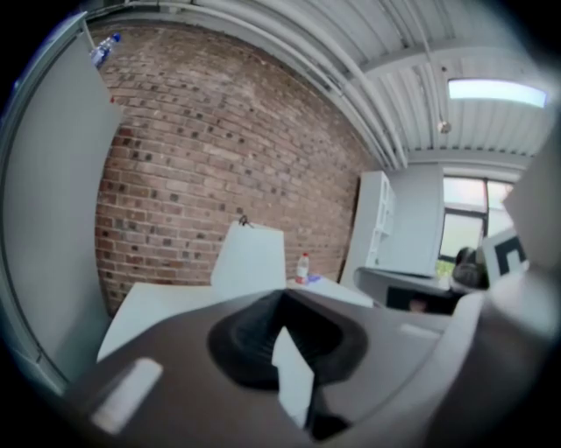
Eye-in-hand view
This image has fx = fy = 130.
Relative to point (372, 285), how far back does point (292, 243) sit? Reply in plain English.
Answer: 908 millimeters behind.
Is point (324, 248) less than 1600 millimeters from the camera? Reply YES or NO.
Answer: YES
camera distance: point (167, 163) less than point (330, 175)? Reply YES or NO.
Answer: YES
